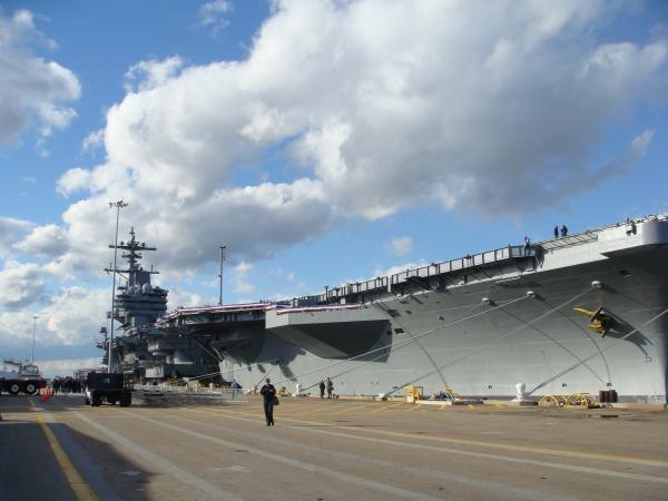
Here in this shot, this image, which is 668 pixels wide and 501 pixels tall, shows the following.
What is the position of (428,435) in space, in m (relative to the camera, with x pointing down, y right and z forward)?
(3.82, 1.94, 13.48)

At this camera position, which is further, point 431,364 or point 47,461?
point 431,364

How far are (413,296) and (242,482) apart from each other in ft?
66.7

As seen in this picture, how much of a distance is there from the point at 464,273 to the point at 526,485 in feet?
60.2

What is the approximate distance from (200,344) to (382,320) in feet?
66.9

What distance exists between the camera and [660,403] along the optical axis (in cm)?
2033

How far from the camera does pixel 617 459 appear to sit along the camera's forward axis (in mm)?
9297

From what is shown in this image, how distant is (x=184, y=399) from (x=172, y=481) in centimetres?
2924

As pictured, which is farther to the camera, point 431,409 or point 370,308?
point 370,308

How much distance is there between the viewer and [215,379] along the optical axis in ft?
173

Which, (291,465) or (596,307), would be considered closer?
(291,465)

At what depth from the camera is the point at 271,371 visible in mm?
39969

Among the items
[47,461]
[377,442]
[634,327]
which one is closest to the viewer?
[47,461]

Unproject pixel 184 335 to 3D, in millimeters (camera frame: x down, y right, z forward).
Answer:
(5915, -10400, 45438)

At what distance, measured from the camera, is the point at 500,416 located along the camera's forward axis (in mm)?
18906

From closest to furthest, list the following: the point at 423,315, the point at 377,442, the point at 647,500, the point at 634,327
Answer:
the point at 647,500, the point at 377,442, the point at 634,327, the point at 423,315

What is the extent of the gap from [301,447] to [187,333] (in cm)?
3411

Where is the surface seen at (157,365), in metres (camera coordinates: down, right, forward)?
(10.70, -16.39, 60.75)

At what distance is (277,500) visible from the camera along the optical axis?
660cm

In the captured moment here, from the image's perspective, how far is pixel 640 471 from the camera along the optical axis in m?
8.09

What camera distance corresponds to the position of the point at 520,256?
22.5 metres

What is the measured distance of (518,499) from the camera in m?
6.49

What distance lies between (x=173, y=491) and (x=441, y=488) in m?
2.93
